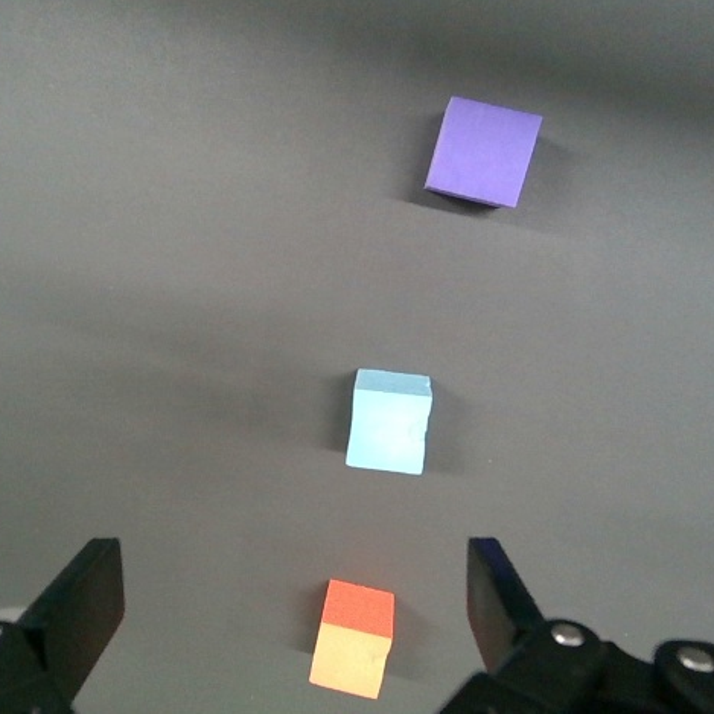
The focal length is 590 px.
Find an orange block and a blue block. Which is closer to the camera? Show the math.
Orange block: pixel (353, 644), depth ≈ 48.5 cm
Blue block: pixel (390, 402), depth ≈ 43.6 cm
Compare the depths: 43.6 < 48.5
Closer: blue block
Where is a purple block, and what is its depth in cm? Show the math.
Location: (486, 143)
Endpoints: (470, 199), (495, 107)
Size in the image = √((495 - 470)² + (199 - 107)²) = 95 px
Actual size ≈ 6.1 cm
Depth = focal length × actual size / size in the image = 590 × 6.1 / 95 = 37.9 cm
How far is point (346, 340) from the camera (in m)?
0.49
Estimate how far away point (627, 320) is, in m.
0.46
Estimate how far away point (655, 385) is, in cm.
46.4
